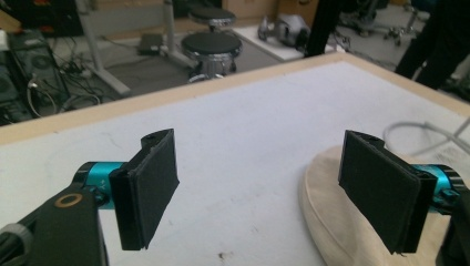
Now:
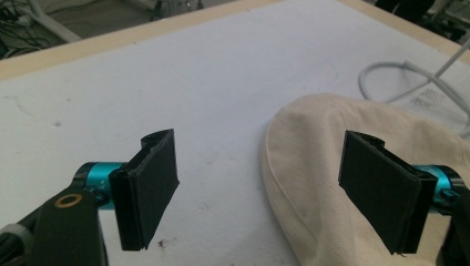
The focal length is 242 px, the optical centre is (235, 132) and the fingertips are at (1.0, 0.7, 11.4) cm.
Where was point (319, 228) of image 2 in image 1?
[355, 249]
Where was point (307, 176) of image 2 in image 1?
[342, 208]
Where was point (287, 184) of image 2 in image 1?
[325, 215]
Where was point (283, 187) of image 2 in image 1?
[321, 217]
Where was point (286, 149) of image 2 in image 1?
[323, 186]
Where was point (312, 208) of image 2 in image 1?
[347, 234]
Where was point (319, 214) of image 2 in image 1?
[354, 237]
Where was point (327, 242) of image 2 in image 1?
[362, 259]
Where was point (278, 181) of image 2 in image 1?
[317, 212]
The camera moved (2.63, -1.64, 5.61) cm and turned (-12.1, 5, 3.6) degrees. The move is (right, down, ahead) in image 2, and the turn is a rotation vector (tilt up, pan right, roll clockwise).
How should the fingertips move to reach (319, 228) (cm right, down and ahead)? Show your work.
Match in image 1: (355, 249)
Lens distortion: small
Corrected for the turn = (355, 249) rotated by (12.1, -5, -3.6) degrees = (327, 182)
Disparity in y = 182 - 228 = -46 px
Pixels from centre = 182 - 132 = 50 px
Depth = (focal length * move down - pixels from centre * move ahead) / disparity = (242 * (-1.64) - 50 * 5.61) / (-46) = (-396.88 - 280.5) / (-46) = -677.38 / (-46) = 14.7 cm
Right of the camera = (x - centre x) * depth / focal length = (319 - 235) * 14.7 / 242 = 5.1 cm
Down from the camera = (y - centre y) * depth / focal length = (228 - 132) * 14.7 / 242 = 5.8 cm
From the fingertips = (right, down, depth) - fingertips = (5.1, 5.8, 14.7) - (1.0, 0.7, 11.4) = (4.1, 5.1, 3.3) cm
Between the fingers? no
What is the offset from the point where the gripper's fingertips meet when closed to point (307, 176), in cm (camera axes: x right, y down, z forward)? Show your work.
Match in image 1: (342, 208)
Lens distortion: small
Corrected for the turn = (342, 208) rotated by (12.1, -5, -3.6) degrees = (317, 147)
Disparity in y = 147 - 176 = -29 px
Pixels from centre = 147 - 132 = 15 px
Depth = (focal length * move down - pixels from centre * move ahead) / disparity = (242 * (-1.64) - 15 * 5.61) / (-29) = (-396.88 - 84.15) / (-29) = -481.03 / (-29) = 16.6 cm
Right of the camera = (x - centre x) * depth / focal length = (307 - 235) * 16.6 / 242 = 4.9 cm
Down from the camera = (y - centre y) * depth / focal length = (176 - 132) * 16.6 / 242 = 3.0 cm
From the fingertips = (right, down, depth) - fingertips = (4.9, 3.0, 16.6) - (1.0, 0.7, 11.4) = (3.9, 2.3, 5.2) cm
Between the fingers? no
